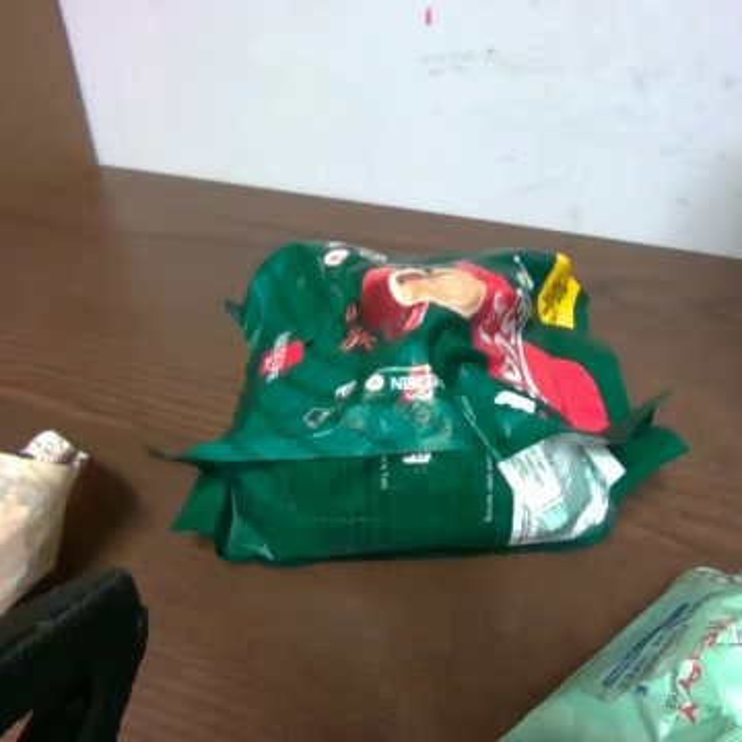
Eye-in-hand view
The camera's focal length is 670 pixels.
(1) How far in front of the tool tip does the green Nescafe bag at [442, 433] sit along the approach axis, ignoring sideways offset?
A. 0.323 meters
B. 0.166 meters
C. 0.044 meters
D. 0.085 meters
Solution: B
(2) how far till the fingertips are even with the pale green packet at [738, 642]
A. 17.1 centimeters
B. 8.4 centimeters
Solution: B
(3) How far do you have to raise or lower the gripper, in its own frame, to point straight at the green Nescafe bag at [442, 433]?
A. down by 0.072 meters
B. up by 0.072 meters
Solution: A
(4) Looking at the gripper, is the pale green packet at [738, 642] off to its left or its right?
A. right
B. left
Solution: A
